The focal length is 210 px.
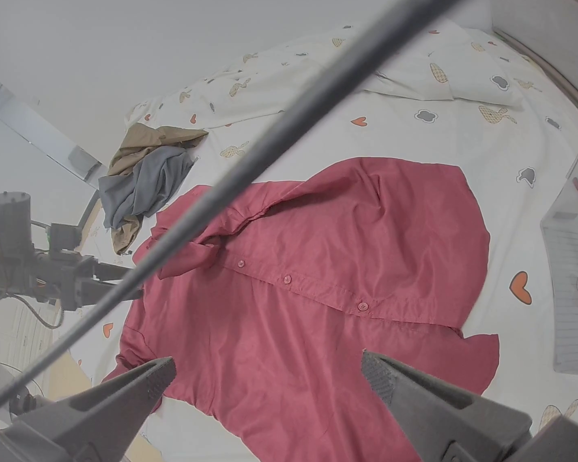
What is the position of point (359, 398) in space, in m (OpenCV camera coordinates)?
(0.082, 0.179, 0.181)

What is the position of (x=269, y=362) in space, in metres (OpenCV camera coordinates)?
(-0.023, 0.171, 0.243)

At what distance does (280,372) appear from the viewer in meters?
0.231

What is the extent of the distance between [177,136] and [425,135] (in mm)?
672

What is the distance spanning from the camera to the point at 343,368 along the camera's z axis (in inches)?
8.14

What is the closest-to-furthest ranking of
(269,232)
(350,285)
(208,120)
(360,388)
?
(360,388) < (350,285) < (269,232) < (208,120)

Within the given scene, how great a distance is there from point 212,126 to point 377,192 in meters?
0.655

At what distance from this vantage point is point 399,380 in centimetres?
6.3

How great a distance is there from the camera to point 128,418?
0.129 feet

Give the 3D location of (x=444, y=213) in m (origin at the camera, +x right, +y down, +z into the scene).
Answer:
(0.209, -0.028, 0.251)

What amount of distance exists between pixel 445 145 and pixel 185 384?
59.1 centimetres

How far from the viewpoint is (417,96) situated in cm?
38.8

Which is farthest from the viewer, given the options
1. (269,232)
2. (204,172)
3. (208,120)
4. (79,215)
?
(79,215)

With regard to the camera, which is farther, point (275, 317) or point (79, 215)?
point (79, 215)

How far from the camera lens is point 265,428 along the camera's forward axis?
19.2cm

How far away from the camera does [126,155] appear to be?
1.814ft

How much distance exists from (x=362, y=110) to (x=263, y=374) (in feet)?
1.768

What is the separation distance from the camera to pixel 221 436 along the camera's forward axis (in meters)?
0.206

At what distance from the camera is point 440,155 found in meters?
0.310

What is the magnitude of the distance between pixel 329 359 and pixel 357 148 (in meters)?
0.357

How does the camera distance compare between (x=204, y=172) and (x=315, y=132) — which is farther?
(x=204, y=172)

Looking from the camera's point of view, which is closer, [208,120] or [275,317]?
[275,317]

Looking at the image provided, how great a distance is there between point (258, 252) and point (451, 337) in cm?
28.9
